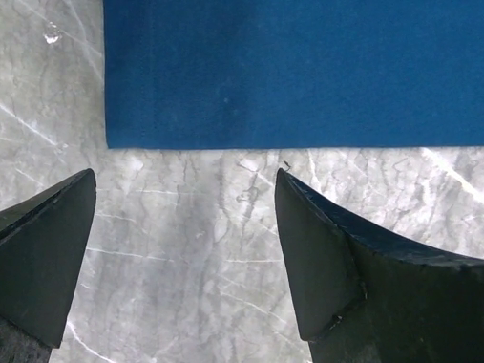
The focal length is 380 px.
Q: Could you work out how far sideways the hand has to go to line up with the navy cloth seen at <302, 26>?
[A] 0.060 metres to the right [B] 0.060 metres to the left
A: A
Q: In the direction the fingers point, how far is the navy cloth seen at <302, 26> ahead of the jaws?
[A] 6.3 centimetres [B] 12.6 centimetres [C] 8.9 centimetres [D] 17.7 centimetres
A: C
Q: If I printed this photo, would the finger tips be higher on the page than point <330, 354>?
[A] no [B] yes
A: B
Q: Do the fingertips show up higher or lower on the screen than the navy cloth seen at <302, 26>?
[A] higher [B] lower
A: B
